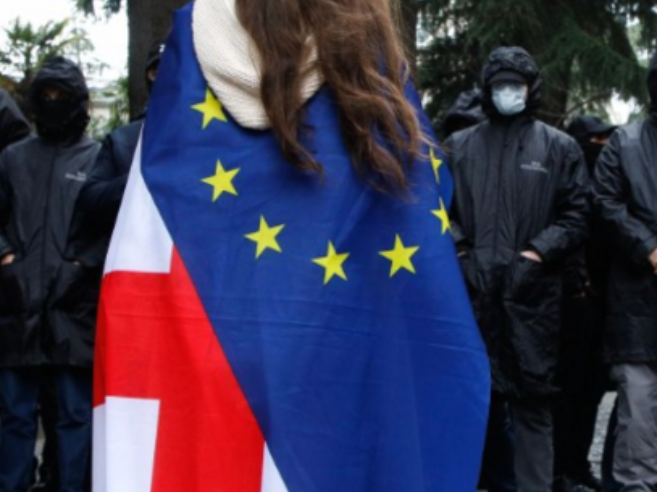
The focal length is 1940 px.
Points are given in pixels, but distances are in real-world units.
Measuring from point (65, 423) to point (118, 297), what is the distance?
17.1ft

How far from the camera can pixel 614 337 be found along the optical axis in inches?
347

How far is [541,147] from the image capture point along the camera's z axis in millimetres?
8942

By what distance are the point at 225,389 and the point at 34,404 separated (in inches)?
218

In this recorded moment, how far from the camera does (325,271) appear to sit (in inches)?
167

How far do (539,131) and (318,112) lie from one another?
192 inches

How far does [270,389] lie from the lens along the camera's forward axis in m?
4.14

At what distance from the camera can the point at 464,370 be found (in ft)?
14.4

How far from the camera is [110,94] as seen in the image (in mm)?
58108

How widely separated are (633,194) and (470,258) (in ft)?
2.68

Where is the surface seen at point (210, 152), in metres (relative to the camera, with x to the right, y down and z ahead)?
(-0.25, -0.20, 4.27)

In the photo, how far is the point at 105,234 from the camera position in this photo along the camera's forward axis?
9.20m

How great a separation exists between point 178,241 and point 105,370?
0.32 metres

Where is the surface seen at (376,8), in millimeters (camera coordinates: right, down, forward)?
(108, -528, 4334)

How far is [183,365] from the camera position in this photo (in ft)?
13.6

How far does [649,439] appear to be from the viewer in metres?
8.71

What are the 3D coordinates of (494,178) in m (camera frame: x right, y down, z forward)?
(0.77, -0.31, 8.95)
